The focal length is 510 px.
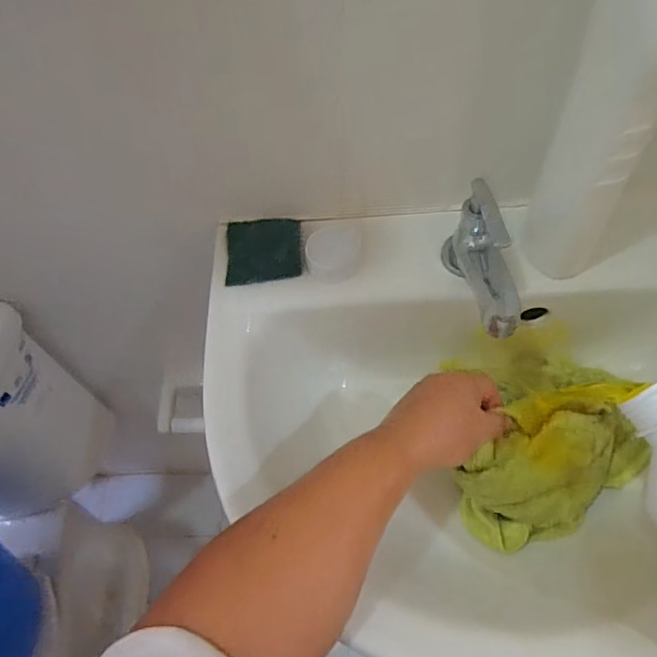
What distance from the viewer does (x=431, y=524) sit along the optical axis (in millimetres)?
448

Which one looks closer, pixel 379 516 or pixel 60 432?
pixel 379 516

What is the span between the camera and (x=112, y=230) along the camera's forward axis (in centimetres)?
67.7

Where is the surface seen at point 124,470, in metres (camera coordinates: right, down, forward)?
(-0.492, 0.341, 1.221)

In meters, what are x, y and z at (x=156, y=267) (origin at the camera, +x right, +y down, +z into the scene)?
(-0.242, -0.085, 0.714)

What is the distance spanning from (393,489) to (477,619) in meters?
0.125

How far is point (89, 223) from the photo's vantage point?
66.1cm

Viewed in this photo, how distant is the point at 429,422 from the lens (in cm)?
34.9

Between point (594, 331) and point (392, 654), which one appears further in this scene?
point (594, 331)

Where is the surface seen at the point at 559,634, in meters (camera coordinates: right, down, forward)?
(0.156, 0.207, 0.344)

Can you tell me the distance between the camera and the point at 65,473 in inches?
31.47

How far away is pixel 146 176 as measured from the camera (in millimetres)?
687

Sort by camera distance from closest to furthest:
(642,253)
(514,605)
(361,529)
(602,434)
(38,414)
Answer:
(361,529)
(514,605)
(602,434)
(642,253)
(38,414)

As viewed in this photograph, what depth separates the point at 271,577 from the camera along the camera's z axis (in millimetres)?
274

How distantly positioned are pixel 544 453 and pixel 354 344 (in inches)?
7.64

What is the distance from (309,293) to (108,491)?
97.6 cm

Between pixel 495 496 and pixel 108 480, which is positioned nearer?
pixel 495 496

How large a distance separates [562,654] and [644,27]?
0.386m

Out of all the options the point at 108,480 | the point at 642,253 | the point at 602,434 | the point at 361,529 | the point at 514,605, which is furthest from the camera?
the point at 108,480

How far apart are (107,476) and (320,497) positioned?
3.445 ft

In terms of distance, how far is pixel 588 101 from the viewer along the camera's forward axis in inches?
13.22

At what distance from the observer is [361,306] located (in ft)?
1.614

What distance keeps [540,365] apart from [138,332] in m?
0.560
